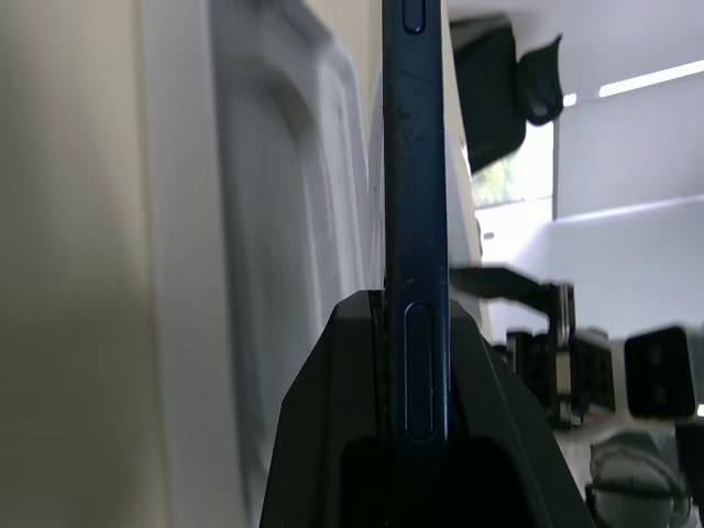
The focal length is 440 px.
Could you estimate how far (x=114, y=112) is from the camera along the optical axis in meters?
0.096

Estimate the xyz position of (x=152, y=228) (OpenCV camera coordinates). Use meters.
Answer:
(-0.046, -0.009, 0.099)

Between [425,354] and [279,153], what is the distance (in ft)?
0.386

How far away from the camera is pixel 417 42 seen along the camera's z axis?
0.217 feet

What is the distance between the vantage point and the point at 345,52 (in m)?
0.236

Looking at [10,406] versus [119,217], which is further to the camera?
[119,217]

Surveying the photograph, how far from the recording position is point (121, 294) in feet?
0.297

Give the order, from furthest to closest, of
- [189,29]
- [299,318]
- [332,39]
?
[332,39], [299,318], [189,29]

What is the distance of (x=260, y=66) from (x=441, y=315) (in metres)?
0.129

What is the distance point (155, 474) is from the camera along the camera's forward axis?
0.298 ft

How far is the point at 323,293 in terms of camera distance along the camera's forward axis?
0.574ft

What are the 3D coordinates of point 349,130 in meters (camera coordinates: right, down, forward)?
(-0.002, -0.070, 0.221)

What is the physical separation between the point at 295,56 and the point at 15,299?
14.7 cm

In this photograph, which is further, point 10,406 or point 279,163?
point 279,163

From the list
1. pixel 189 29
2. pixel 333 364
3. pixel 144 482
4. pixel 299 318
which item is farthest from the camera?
pixel 299 318

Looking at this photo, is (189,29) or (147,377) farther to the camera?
(189,29)

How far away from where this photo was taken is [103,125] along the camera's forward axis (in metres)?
0.093

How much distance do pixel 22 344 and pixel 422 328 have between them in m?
0.068

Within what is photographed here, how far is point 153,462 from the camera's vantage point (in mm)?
91

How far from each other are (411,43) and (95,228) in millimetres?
70

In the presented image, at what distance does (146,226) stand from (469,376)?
0.076 metres

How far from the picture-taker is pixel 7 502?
0.224 feet

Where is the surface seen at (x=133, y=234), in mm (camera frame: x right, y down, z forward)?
(-48, -7, 95)
